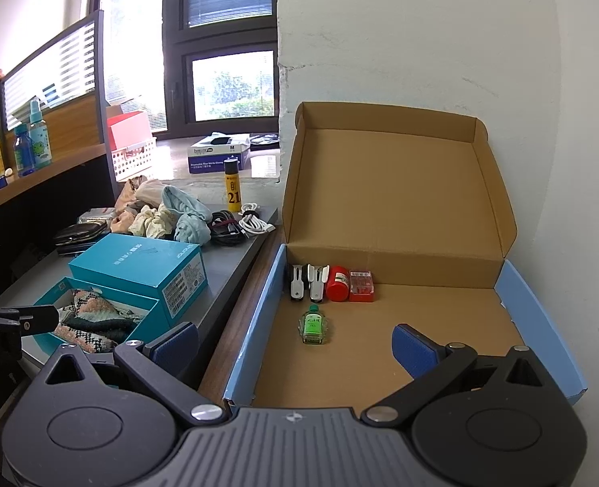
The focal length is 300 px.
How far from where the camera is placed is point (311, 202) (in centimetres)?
42.9

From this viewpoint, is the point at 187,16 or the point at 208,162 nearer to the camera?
the point at 208,162

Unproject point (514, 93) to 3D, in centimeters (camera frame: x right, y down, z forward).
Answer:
(40.4, -28.5, 40.1)

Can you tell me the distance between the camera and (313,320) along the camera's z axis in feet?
1.05

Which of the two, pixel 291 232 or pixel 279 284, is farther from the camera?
pixel 291 232

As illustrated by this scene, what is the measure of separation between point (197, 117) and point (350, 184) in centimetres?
132.7

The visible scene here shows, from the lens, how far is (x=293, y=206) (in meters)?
0.42

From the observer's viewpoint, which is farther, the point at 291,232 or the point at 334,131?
the point at 334,131

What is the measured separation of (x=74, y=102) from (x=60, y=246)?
0.39m

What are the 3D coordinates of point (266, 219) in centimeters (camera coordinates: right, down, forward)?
(-5.7, -4.1, 52.1)

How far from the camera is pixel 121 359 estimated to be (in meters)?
0.07

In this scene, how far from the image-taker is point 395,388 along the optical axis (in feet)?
0.83

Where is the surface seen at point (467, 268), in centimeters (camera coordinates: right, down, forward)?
(23.8, 3.4, 37.5)

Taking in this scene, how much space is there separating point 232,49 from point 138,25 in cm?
72.1

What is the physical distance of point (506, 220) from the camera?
35.7cm

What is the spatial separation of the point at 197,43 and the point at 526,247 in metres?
1.62

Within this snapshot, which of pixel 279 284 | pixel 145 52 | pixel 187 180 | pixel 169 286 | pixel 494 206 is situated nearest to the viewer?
pixel 169 286

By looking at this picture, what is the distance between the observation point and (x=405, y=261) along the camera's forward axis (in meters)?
0.38

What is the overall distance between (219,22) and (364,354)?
5.165 ft

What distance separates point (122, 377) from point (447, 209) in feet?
1.45

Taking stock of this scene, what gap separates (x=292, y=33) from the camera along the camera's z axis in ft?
1.46

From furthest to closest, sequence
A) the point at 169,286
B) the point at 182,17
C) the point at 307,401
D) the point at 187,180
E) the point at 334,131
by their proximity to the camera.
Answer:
the point at 182,17
the point at 187,180
the point at 334,131
the point at 169,286
the point at 307,401

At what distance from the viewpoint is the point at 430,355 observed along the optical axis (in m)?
0.09
